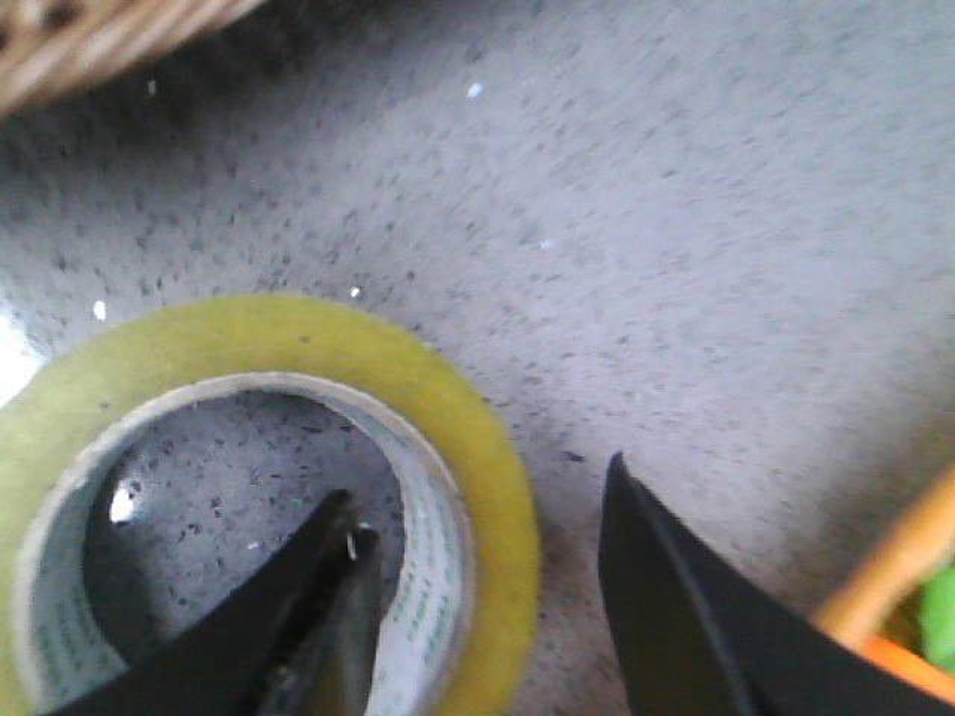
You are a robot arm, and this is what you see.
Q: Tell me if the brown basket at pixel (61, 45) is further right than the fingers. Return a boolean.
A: False
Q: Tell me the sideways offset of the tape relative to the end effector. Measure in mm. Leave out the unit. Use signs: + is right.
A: -6
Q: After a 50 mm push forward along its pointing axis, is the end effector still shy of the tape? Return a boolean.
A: False
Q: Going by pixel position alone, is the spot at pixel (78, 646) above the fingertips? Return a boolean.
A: False
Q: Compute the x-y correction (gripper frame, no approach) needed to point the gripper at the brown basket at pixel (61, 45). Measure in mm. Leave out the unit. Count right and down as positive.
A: (-64, -73)
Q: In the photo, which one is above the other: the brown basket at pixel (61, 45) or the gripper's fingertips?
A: The brown basket at pixel (61, 45)
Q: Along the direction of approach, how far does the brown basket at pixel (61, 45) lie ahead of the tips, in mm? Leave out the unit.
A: 19
